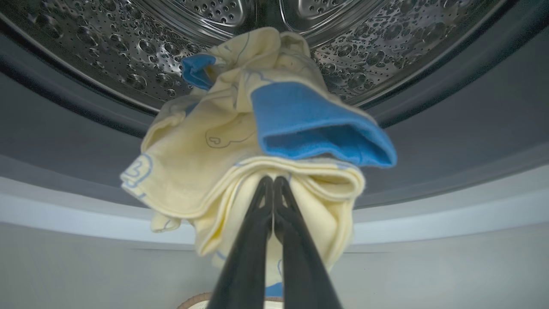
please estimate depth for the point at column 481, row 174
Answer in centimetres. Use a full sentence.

The point at column 481, row 174 sits 10.8 centimetres from the camera.

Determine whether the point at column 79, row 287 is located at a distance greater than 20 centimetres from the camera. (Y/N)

Y

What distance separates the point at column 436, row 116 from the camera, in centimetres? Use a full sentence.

The distance from the camera to the point at column 436, row 116 is 12.5 centimetres.

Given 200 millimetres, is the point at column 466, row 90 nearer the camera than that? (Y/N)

Y

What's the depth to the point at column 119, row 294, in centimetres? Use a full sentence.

The distance from the camera to the point at column 119, row 294 is 40.7 centimetres.

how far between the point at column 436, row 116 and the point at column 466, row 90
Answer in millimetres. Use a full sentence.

A string stretched from the point at column 436, row 116 to the point at column 466, row 90 would measure 21 millimetres.

